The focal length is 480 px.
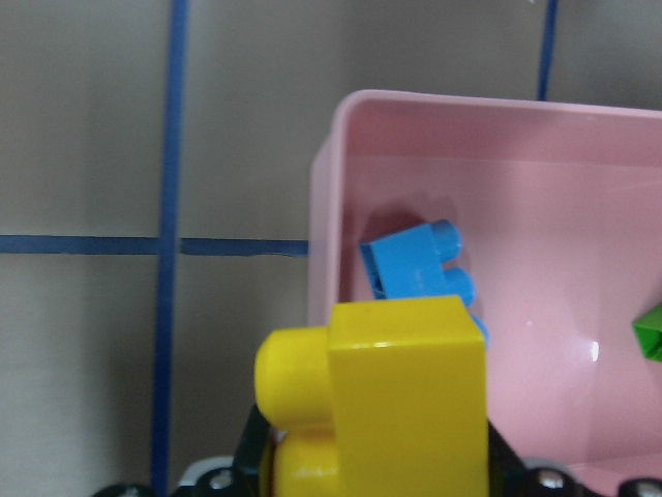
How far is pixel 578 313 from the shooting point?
0.349 metres

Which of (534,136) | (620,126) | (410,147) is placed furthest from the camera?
(410,147)

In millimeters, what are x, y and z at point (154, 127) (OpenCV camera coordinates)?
(-106, -73, 285)

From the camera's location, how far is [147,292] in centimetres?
28.8

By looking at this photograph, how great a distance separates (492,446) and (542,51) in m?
0.303

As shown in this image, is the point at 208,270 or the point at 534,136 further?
the point at 208,270

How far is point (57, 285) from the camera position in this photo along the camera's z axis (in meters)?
0.278

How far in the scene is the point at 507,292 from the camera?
33.6 centimetres

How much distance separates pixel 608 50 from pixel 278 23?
0.783ft

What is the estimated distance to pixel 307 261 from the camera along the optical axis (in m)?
0.308

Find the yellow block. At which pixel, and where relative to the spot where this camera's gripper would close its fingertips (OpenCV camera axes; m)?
[403, 405], offset (0.005, -0.019, -0.040)

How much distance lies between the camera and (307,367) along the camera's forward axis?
0.441ft

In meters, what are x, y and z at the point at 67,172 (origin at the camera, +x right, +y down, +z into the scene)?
(-0.153, -0.045, 0.276)

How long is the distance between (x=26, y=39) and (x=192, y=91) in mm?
94

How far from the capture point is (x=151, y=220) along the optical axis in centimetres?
28.7

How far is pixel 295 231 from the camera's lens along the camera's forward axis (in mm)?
305

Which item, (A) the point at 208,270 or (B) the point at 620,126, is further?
(A) the point at 208,270

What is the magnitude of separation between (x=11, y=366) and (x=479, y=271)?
0.969ft
